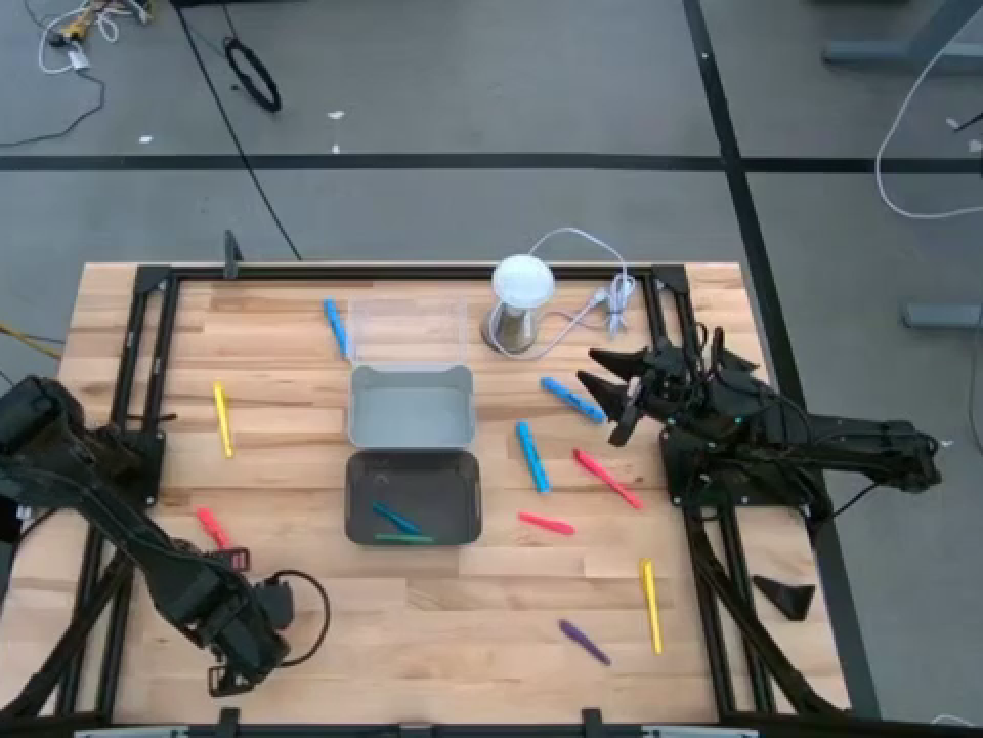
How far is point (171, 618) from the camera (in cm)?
66.4
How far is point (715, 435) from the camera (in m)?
0.844
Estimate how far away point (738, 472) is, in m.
0.915
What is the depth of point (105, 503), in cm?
64.3
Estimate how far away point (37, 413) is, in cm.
65.9
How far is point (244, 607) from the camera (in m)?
0.719
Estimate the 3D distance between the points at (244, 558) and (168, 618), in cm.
20.7
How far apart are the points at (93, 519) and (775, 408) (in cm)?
81.6
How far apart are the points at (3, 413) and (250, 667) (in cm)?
36.5
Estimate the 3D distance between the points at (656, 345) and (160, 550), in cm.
68.3
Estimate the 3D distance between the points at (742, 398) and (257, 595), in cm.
63.9
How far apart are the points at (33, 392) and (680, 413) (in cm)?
76.4
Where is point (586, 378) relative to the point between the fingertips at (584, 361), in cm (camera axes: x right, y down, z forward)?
-0.4, 2.3, -2.6
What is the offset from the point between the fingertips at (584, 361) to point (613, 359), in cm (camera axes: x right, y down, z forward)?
4.2, -0.3, 0.4
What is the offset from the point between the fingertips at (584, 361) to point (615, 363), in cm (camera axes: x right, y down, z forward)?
4.6, 0.3, 0.8
